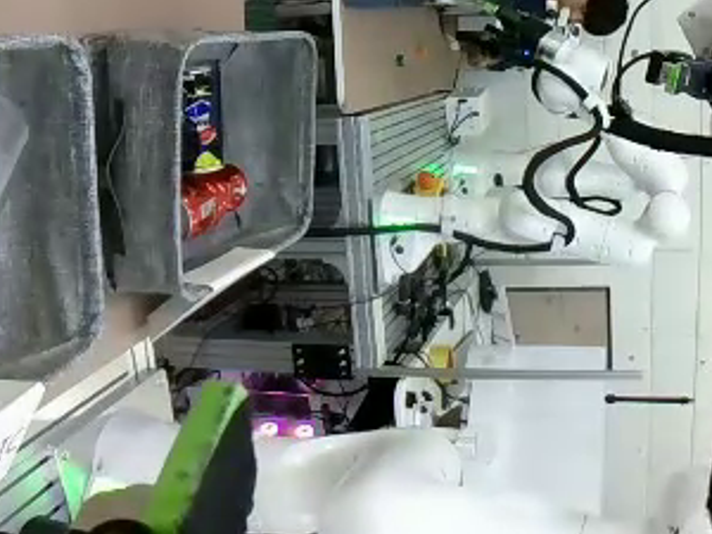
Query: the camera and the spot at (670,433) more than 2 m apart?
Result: Yep
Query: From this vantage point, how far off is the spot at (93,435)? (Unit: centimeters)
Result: That's 91.6 cm.
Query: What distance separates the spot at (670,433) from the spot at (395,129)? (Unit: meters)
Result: roughly 2.068 m
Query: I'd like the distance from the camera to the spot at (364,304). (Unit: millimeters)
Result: I'd estimate 1963 mm.
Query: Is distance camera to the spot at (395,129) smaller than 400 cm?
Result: Yep
